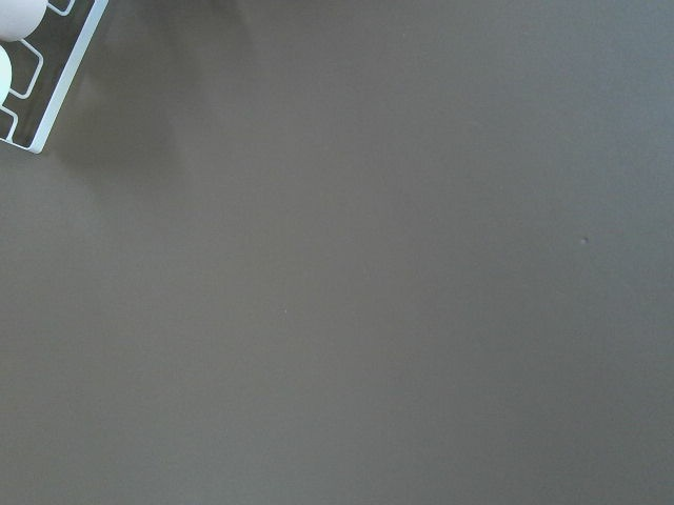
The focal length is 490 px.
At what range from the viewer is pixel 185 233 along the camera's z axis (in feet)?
1.47

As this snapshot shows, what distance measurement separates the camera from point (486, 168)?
0.43 metres

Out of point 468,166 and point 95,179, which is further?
point 95,179

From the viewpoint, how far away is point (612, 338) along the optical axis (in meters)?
0.41

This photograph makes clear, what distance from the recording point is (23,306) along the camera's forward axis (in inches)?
18.11

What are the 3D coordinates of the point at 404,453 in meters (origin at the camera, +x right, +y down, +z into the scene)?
(0.057, 0.169, 0.417)

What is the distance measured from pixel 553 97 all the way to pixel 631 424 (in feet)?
0.93

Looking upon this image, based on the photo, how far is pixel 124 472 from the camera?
0.44m

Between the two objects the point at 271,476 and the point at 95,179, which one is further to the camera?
the point at 95,179

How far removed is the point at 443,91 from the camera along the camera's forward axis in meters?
0.44

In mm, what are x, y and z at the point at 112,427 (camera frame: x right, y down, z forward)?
(-204, 156, 443)

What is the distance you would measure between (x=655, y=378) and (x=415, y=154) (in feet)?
0.90

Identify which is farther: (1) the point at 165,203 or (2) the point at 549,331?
(1) the point at 165,203

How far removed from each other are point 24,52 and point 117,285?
0.24 metres

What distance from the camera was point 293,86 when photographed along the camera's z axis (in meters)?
0.45

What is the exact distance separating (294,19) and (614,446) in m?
0.47

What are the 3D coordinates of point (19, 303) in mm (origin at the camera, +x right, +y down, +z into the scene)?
(-300, 45, 461)

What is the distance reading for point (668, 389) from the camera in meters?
0.40

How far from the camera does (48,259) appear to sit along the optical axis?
46.1cm

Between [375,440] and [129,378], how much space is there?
228 mm

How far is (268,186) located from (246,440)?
0.23 m
